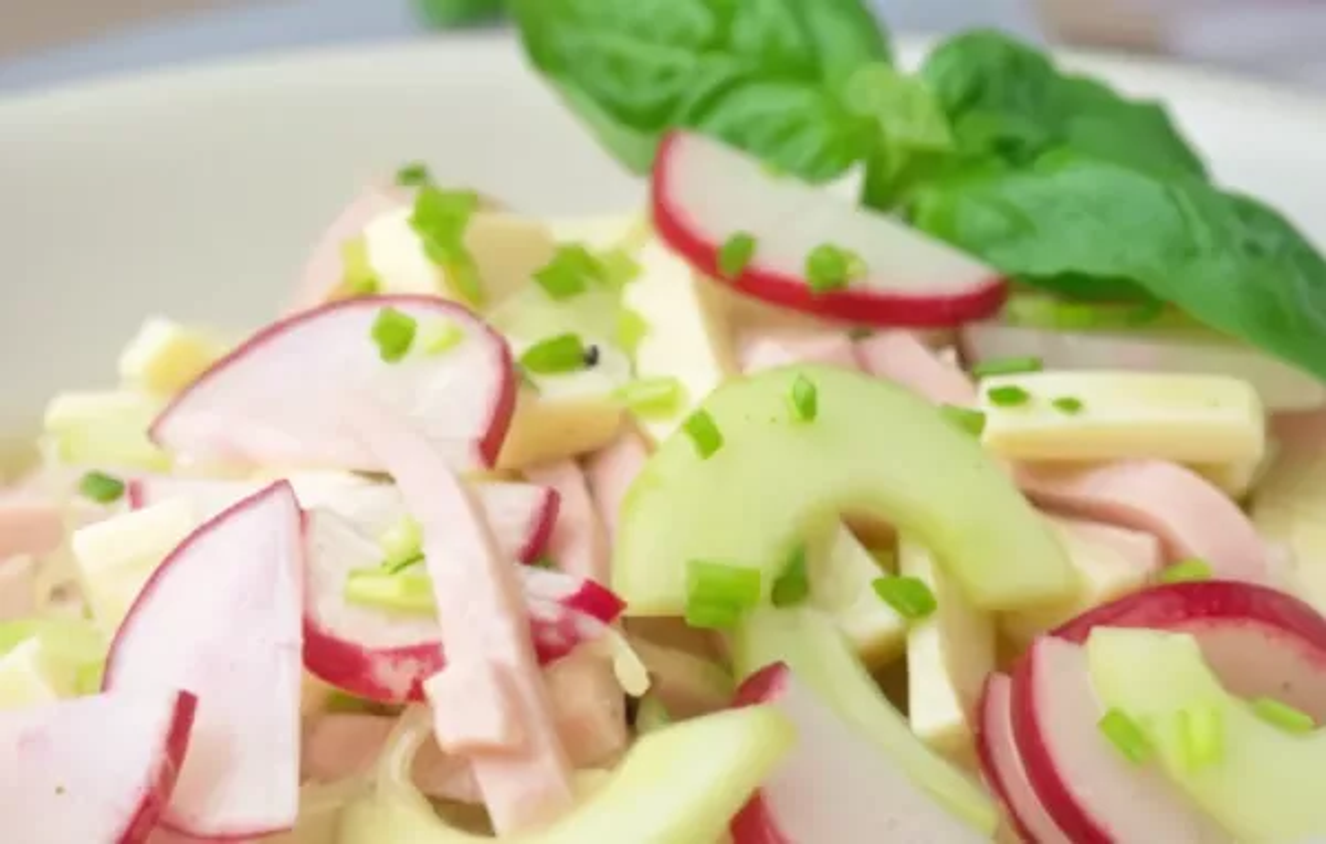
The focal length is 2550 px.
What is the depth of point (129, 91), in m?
0.32
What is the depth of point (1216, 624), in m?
0.21
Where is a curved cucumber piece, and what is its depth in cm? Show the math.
Position in the image: (825, 484)
Endpoints: (630, 489), (1042, 520)
Size in the image = sqrt((1042 - 630)**2 + (520 - 489)**2) = 413 px
True size ~ 3.5 cm
Depth = focal length * true size / size in the image = 2550 * 3.5 / 413 = 21.6 cm
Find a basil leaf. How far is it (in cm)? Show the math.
Position in the image: (1046, 109)
Endpoints: (922, 67), (1201, 160)
Size in the image = sqrt((1201 - 922)**2 + (160 - 67)**2) = 294 px
True size ~ 3.1 cm
Depth = focal length * true size / size in the image = 2550 * 3.1 / 294 = 26.9 cm
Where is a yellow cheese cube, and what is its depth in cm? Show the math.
Position in the image: (1121, 416)
Endpoints: (982, 409), (1263, 423)
Size in the image = sqrt((1263 - 982)**2 + (423 - 409)**2) = 281 px
True size ~ 2.6 cm
Depth = focal length * true size / size in the image = 2550 * 2.6 / 281 = 23.6 cm
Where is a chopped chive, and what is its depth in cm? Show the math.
Position in the image: (449, 237)
Endpoints: (432, 186), (469, 303)
Size in the image = sqrt((469 - 432)**2 + (303 - 186)**2) = 123 px
True size ~ 1.2 cm
Depth = focal length * true size / size in the image = 2550 * 1.2 / 123 = 24.9 cm
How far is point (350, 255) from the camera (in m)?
0.26
